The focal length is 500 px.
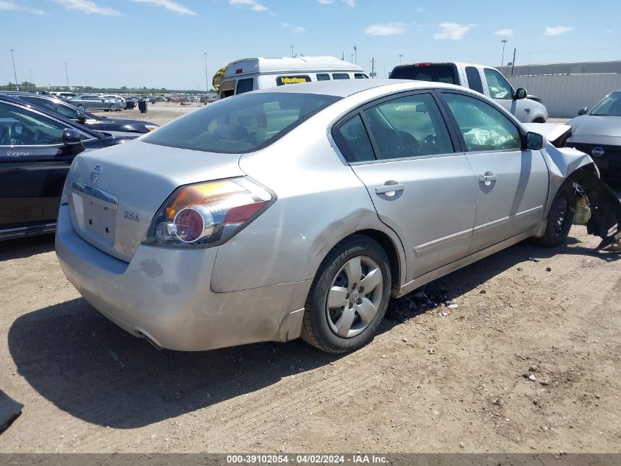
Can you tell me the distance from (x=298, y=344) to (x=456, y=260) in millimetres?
1431

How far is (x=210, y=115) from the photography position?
11.9 feet

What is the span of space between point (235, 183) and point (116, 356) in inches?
57.9

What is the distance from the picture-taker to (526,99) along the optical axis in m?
12.4

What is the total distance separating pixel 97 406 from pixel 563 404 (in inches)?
100

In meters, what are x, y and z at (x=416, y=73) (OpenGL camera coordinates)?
(2.19, 3.29, -10.40)

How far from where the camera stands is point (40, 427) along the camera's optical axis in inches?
100

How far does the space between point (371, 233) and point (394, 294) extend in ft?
1.84

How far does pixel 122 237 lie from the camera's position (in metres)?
2.71

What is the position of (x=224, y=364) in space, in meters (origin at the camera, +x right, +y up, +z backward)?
(-0.54, -0.82, -3.14)

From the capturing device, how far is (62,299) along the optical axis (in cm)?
403

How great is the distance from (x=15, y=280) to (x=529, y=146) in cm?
473

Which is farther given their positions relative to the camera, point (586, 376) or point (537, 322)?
point (537, 322)

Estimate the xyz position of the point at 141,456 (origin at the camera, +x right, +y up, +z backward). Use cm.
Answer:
(-79, -104, -235)

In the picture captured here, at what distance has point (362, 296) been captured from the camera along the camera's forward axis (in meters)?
3.21

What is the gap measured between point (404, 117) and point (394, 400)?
196 centimetres

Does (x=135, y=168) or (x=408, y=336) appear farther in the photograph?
(x=408, y=336)

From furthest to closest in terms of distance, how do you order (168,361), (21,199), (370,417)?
(21,199), (168,361), (370,417)

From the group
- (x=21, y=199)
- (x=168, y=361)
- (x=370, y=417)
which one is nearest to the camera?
(x=370, y=417)

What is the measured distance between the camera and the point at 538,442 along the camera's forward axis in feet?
8.15

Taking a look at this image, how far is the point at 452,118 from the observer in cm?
389

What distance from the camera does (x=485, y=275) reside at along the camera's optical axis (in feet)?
15.2
